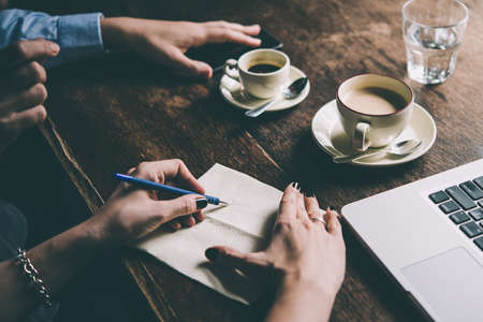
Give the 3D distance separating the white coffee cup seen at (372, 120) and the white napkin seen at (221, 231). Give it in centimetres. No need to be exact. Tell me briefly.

About 22 centimeters, straight-line.

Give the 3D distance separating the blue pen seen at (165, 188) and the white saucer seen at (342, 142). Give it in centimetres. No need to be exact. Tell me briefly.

About 24 centimeters, straight-line.

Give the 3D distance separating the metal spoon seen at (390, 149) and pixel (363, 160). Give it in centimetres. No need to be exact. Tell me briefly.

About 4 centimeters, straight-line.

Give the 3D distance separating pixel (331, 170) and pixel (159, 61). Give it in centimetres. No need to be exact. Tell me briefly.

About 35 centimeters, straight-line.

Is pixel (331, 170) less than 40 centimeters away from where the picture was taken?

no

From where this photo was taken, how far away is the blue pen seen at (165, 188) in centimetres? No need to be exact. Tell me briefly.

Maybe 65 centimeters.

